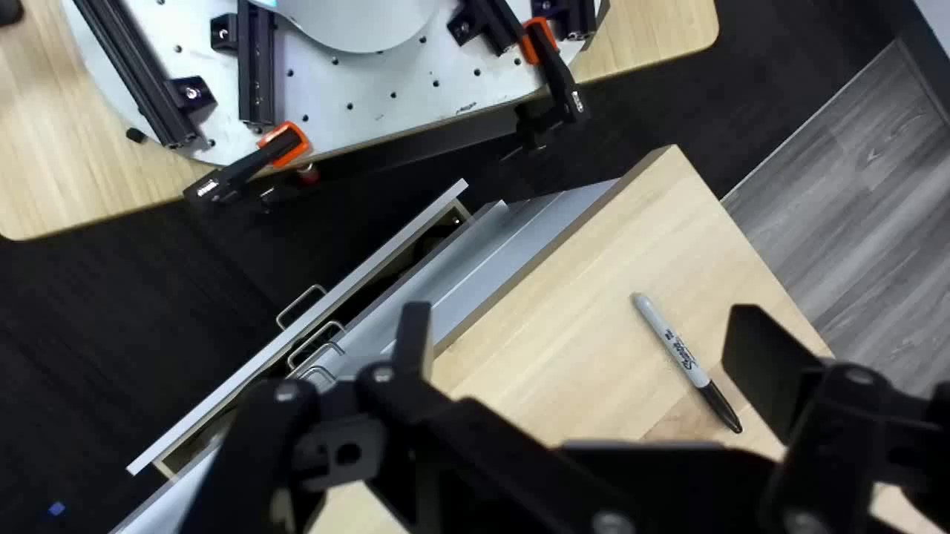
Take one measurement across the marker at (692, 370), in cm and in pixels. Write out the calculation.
Real size ≈ 13.9 cm
Opposite edges: (636, 294), (740, 433)
Size in the image = sqrt((740 - 636)^2 + (433 - 294)^2) = 174 px
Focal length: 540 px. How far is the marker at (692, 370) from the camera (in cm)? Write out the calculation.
Depth = focal length * real size / size in the image = 540 * 13.9 / 174 = 43.1 cm
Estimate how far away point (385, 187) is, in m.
1.21
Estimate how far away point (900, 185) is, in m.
1.46
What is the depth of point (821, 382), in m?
0.12
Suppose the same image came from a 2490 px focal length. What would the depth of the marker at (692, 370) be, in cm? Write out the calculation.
Depth = focal length * real size / size in the image = 2490 * 13.9 / 174 = 198.9 cm
